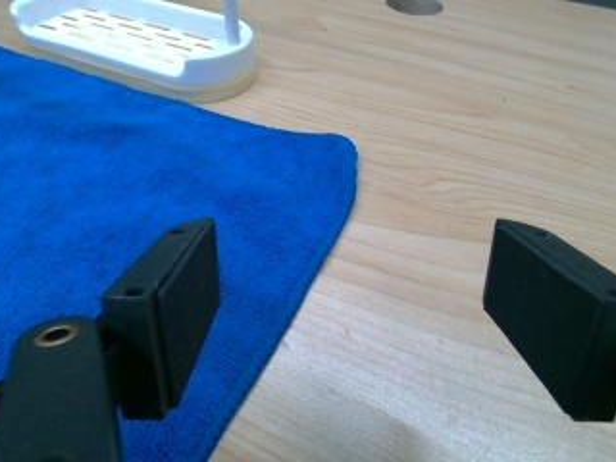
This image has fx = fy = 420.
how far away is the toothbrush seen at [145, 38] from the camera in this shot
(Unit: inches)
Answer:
toothbrush not visible
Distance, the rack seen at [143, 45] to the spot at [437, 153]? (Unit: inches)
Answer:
7.6 in
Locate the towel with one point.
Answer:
[56, 164]
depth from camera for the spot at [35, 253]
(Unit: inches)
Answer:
6.6 in
